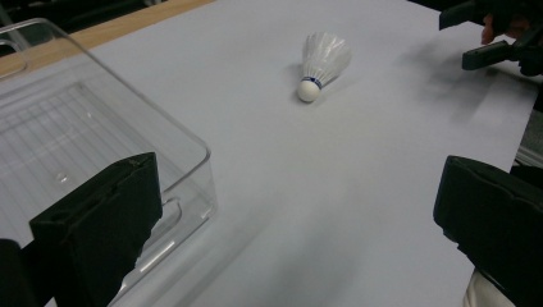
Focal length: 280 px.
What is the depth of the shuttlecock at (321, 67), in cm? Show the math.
Actual size ≈ 4.6 cm
Edges: (304, 65), (340, 71)
Size in pixels = √((340 - 304)² + (71 - 65)²) = 36 px
Depth = focal length · actual size / size in pixels = 280 · 4.6 / 36 = 35.8 cm
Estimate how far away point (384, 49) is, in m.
0.428
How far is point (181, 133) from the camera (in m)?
0.195
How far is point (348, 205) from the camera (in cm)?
25.3
